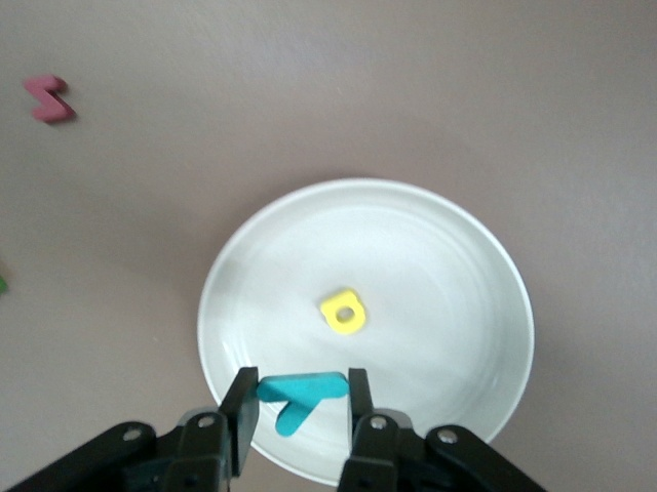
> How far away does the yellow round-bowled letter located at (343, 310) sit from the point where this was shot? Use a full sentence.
The yellow round-bowled letter located at (343, 310) has a depth from the camera of 25 centimetres.
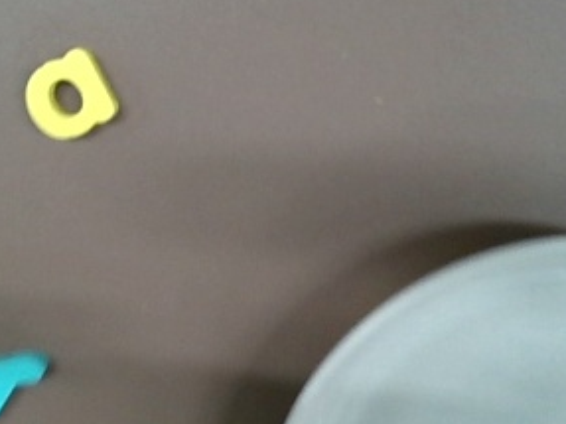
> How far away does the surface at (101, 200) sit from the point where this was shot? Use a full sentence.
The surface at (101, 200) has a depth from the camera of 25 centimetres.
